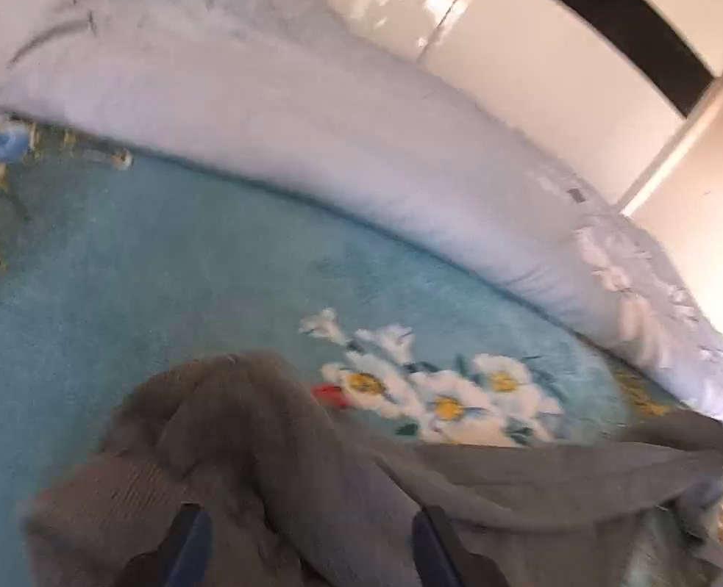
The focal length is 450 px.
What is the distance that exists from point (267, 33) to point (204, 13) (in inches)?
4.59

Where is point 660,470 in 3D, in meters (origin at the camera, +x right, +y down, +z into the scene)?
(0.275, 0.138, 0.319)

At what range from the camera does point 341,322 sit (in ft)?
0.998

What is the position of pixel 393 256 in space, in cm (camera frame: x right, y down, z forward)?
(2.8, -3.3, 39.9)

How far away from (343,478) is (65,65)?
0.418m

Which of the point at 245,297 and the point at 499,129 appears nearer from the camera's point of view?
the point at 245,297

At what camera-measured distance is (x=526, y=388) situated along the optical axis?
0.357 m

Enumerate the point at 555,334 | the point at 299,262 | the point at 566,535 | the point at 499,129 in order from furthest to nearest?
the point at 499,129 > the point at 555,334 > the point at 299,262 > the point at 566,535

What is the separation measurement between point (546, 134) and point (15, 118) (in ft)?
5.637

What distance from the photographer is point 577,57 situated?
1.381m

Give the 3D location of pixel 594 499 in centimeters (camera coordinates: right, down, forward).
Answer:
(17.7, 13.9, 27.5)

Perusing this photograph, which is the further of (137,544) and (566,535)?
(566,535)

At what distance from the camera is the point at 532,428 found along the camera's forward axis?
0.324 meters

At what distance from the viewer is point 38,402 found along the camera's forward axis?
0.538ft

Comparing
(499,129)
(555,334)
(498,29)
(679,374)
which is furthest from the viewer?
(498,29)

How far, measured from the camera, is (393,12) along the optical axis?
1338mm

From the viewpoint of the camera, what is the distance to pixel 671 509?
1.159ft

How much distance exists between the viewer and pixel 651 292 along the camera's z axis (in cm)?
65.9

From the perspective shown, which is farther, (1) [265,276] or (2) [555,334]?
(2) [555,334]

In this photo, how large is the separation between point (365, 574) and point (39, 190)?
321mm

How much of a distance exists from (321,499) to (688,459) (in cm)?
39.2

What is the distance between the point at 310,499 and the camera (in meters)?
0.145

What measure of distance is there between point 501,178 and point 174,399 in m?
0.536
